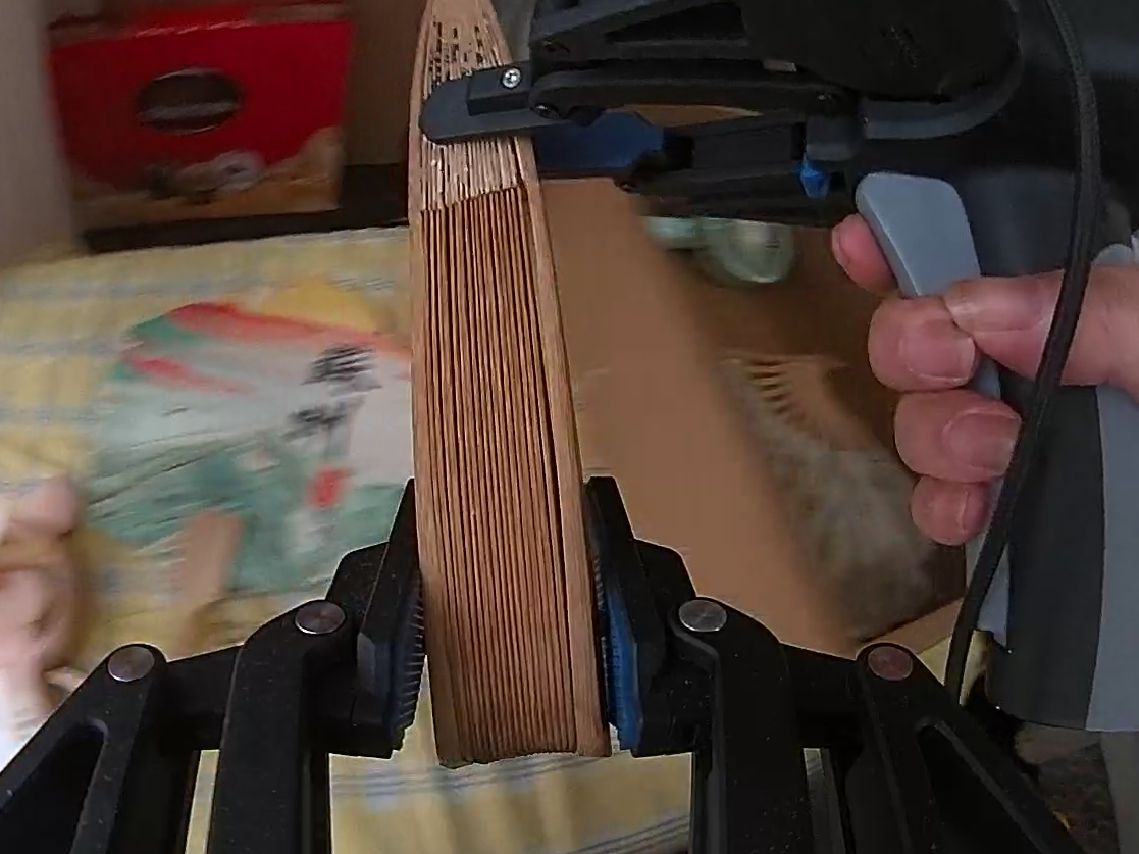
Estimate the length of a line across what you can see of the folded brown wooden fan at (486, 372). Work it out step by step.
Physical size ≈ 2.8 cm
Edges: (413, 380), (567, 365)
Apparent size = √((567 - 413)² + (380 - 365)²) = 155 px
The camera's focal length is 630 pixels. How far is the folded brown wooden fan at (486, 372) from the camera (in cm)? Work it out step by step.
Depth = focal length × physical size / apparent size = 630 × 2.8 / 155 = 11.4 cm
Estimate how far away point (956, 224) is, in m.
0.095
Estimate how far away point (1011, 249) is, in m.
0.087
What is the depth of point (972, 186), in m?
0.092
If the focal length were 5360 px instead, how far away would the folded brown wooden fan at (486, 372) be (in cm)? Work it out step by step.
Depth = focal length × physical size / apparent size = 5360 × 2.8 / 155 = 96.8 cm
